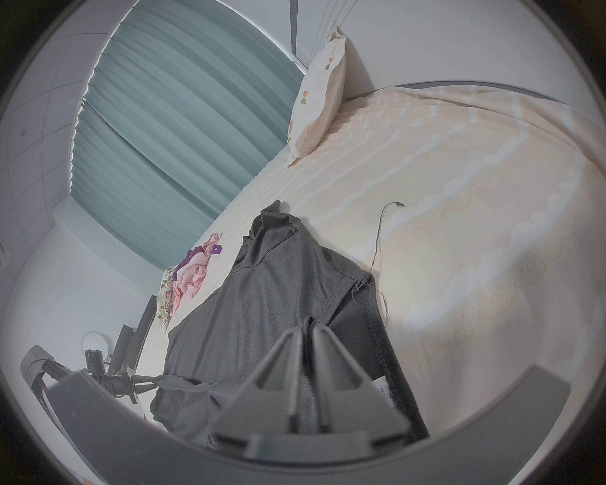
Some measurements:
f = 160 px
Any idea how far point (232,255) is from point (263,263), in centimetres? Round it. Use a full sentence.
Point (232,255) and point (263,263) are 20 centimetres apart.
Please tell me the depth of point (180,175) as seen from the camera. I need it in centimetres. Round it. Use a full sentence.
Point (180,175) appears at a camera distance of 135 centimetres.
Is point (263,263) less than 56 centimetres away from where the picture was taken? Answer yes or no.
yes
